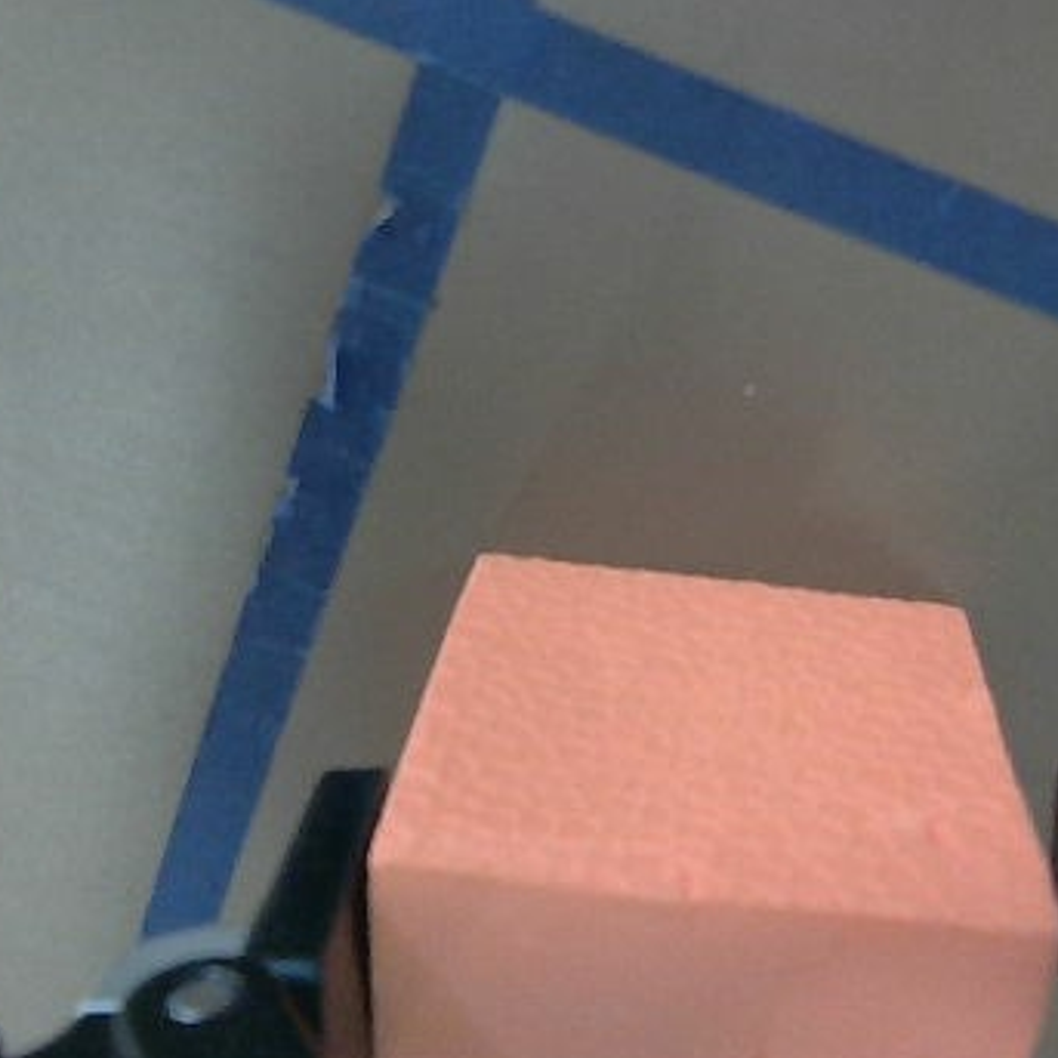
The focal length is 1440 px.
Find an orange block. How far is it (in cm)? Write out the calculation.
Position in the image: (714, 920)
Endpoints: (371, 891), (1050, 891)
Apparent span = 1050 - 371 = 679 px
Real span ≈ 6.1 cm
Distance from the camera = focal length · real span / apparent span = 1440 · 6.1 / 679 = 12.9 cm
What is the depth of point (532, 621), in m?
0.17
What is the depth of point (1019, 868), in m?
0.13
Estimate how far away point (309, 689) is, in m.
0.19
